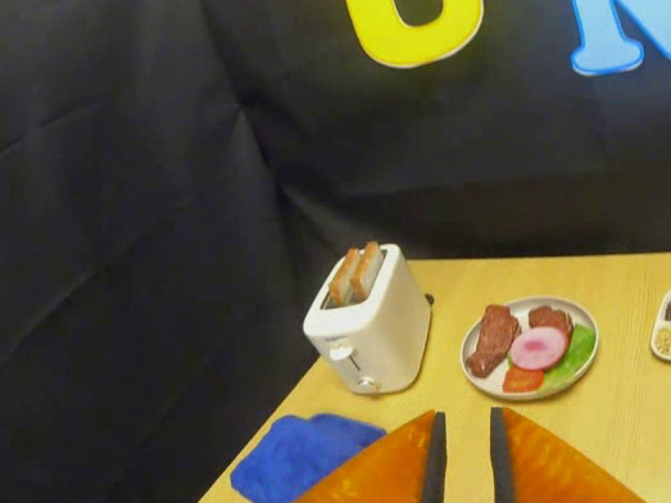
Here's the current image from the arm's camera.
Looking through the camera, the spot at pixel <509, 472> is about 89mm away.
Looking through the camera, the spot at pixel <203, 214> is about 1036mm away.
Looking through the camera, the spot at pixel <628, 389> is about 399mm away.
Looking through the camera, the spot at pixel <325, 488> is about 96mm away.
Looking through the camera, the spot at pixel <422, 60> is about 651mm away.
Looking through the camera, the spot at pixel <243, 136> is about 1093mm away.
From the lens, the spot at pixel <304, 135> is about 944mm away.
